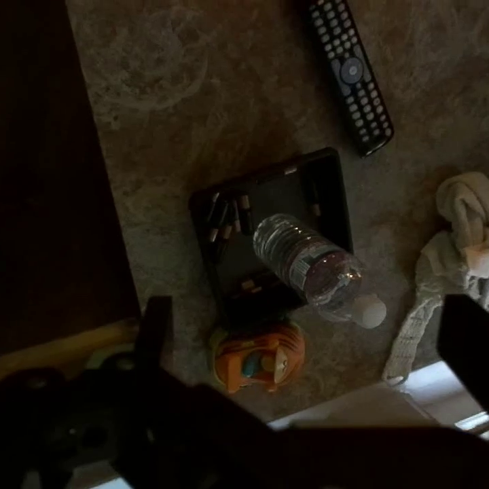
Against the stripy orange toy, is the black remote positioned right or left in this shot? right
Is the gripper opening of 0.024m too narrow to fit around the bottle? Yep.
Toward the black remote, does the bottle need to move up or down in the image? up
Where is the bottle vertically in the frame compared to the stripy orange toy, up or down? up
